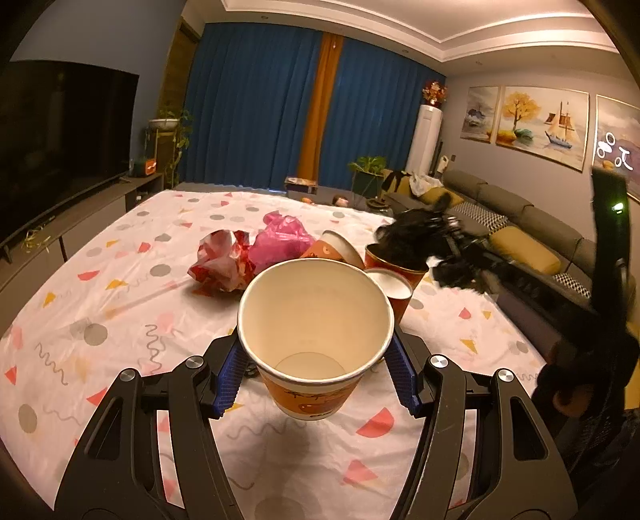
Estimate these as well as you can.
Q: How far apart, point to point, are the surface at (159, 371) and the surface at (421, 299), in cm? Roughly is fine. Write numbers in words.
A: thirty-five centimetres
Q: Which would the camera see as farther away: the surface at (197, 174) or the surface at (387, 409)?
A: the surface at (197, 174)
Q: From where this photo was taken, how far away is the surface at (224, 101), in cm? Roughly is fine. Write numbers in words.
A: two hundred forty-eight centimetres
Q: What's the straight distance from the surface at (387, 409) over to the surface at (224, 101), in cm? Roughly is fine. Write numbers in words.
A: three hundred thirty-five centimetres
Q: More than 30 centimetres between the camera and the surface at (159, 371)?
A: no
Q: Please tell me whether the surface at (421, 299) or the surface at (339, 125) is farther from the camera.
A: the surface at (339, 125)
